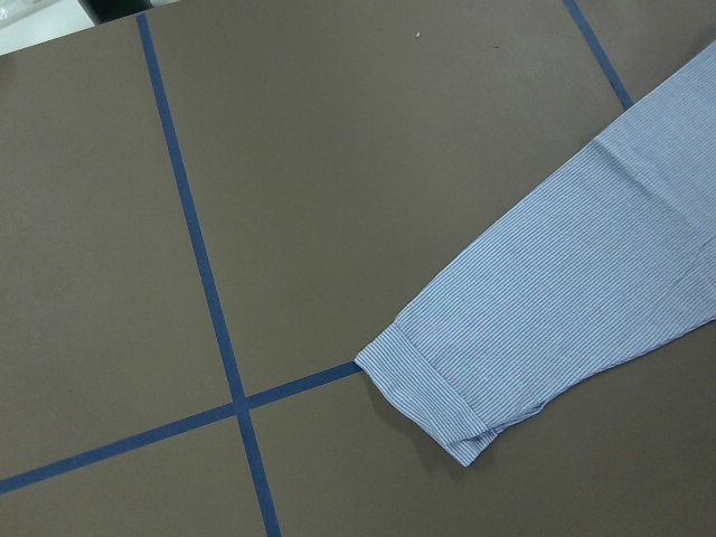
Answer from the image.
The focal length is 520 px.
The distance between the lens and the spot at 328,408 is 40 cm.
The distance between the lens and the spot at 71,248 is 45 cm.
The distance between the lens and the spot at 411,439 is 40 cm.
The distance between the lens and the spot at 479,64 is 49 cm.
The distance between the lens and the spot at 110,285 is 44 cm.
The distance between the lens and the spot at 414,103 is 48 cm.
